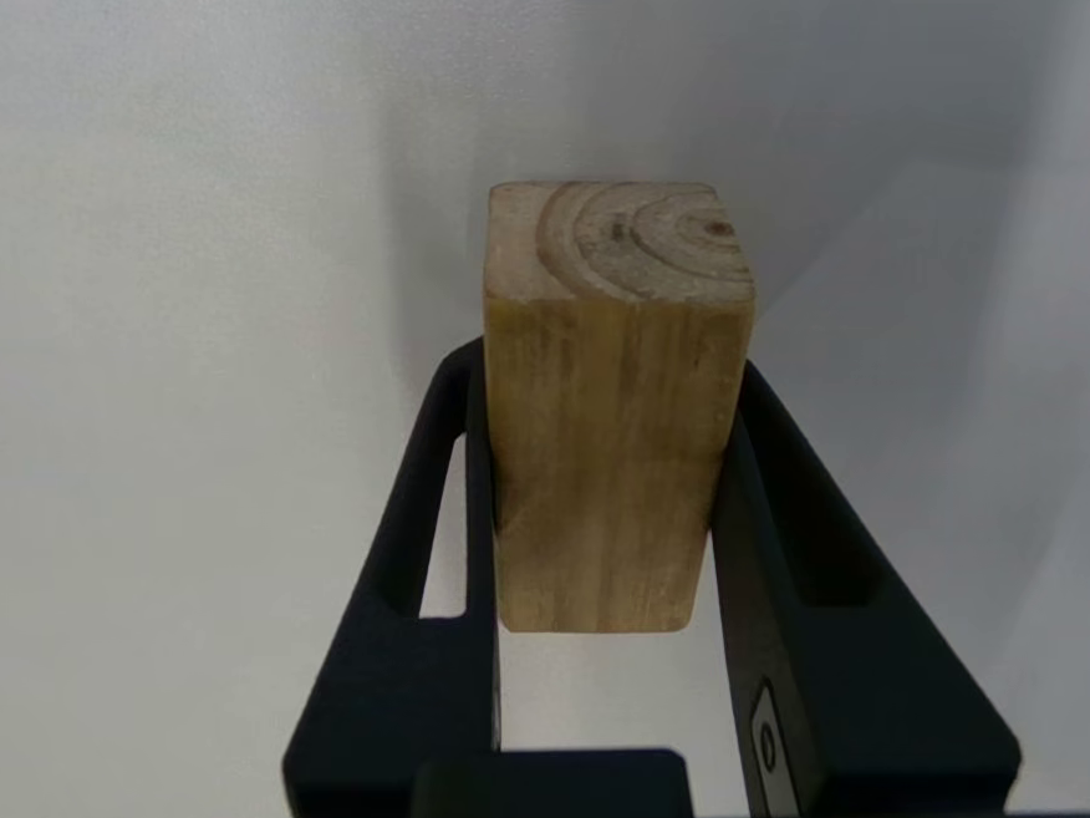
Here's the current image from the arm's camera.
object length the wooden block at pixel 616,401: 6.4 centimetres.
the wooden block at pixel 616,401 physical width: 2.9 centimetres.
